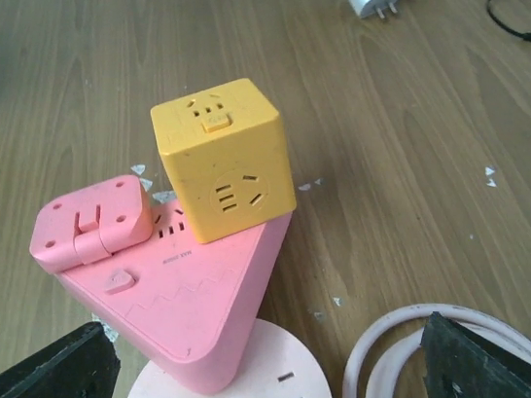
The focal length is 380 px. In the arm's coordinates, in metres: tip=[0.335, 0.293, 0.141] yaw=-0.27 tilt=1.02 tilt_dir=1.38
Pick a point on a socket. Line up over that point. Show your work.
Socket: pixel (219, 134)
Going straight down, the gripper lands at: (295, 389)
Error right in the image ≈ -0.026 m
Error up in the image ≈ 0.099 m
Image right, in the arm's axes = (cos(yaw), sin(yaw)) = (cos(-0.27), sin(-0.27)) = (0.964, -0.267)
Image up, in the arm's axes = (-sin(yaw), cos(yaw)) = (0.267, 0.964)
Move = error right · image right + error up · image up = -0.026 · (0.964, -0.267) + 0.099 · (0.267, 0.964) = (0.001, 0.102) m
Goal = tip + move = (0.335, 0.293) + (0.001, 0.102) = (0.336, 0.395) m
Distance to move = √(0.001² + 0.102²) = 0.102 m
Lined up before moving (within 0.02 m)? 0.102 ≥ 0.02, so no
